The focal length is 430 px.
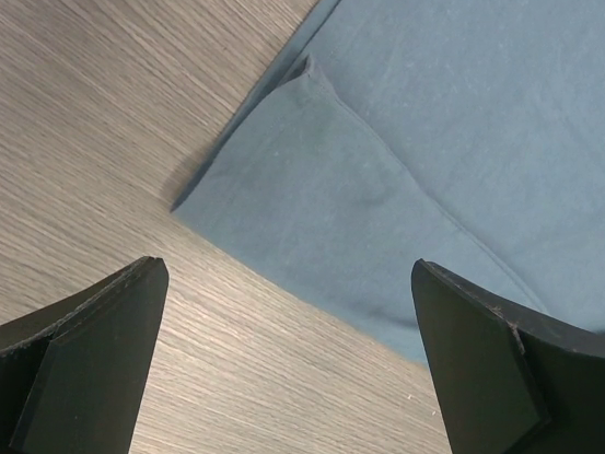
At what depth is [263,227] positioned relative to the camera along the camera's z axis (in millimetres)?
269

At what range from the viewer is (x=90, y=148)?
22.2 centimetres

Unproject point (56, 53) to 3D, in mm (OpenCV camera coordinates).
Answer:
(-122, -86, 208)

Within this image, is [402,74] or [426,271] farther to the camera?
[402,74]

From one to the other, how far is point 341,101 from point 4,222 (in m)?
0.20

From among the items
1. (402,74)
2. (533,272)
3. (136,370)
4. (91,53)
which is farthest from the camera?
(533,272)

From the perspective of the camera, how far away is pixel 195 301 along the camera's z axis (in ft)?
0.86

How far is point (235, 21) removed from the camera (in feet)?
0.79

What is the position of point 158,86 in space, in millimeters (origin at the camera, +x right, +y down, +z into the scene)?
(-79, -76, 230)

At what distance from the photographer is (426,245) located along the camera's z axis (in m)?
0.33

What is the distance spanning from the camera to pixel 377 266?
0.31 metres

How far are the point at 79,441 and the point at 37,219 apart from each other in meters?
0.16

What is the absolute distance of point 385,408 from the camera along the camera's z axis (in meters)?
0.34

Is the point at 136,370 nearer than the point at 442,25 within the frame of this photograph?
Yes

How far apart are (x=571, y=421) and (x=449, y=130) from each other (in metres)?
0.28

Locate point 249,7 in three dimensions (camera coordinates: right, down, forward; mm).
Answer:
(-30, -127, 243)

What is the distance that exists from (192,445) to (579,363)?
26.9cm

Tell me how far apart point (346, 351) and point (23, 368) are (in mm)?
264

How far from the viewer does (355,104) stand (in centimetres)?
28.1

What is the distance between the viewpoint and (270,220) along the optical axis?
27.1 centimetres

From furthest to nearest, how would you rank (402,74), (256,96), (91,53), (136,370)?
(402,74), (256,96), (91,53), (136,370)

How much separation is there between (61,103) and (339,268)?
19.3cm

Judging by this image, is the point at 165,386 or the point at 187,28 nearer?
the point at 187,28
